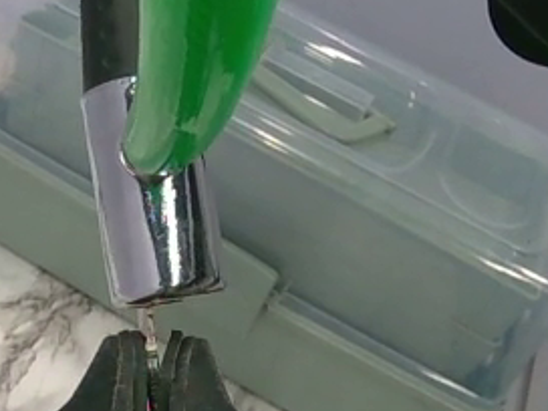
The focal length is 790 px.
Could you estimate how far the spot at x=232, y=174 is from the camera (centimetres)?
~50.8 centimetres
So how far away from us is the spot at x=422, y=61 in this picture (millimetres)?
~726 millimetres
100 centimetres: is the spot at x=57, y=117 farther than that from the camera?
no
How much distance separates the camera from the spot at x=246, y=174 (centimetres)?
~50.5 centimetres
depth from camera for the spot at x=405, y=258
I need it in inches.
~19.6 inches
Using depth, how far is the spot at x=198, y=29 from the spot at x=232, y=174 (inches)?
~17.2 inches
